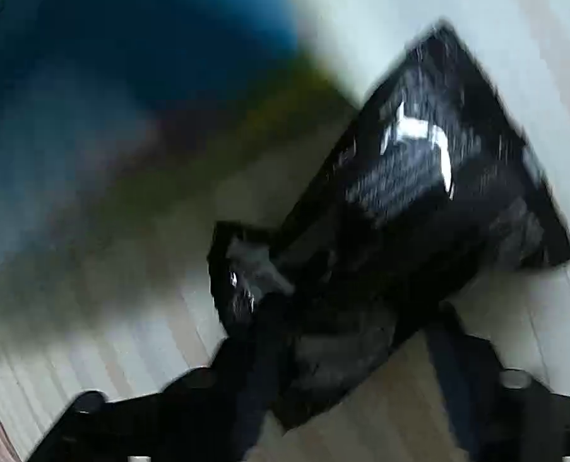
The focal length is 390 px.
Prompt: The point at (466, 415) — depth?
(A) 1.6 in
(B) 1.0 in
(C) 2.7 in
Response: C

Prompt: How far is the point at (259, 165) from me, looking through this camera?
(A) 5.1 in
(B) 9.4 in
Response: A

Prompt: Determine the distance from the point at (466, 415) to the point at (109, 376).
(A) 6.9 in
(B) 12.4 in
(C) 3.9 in
(D) 2.2 in
Response: A

Prompt: What's the z-distance of the point at (500, 277) from the camera?
(A) 8.0 in
(B) 2.2 in
(C) 4.2 in
(D) 15.2 in
Response: C

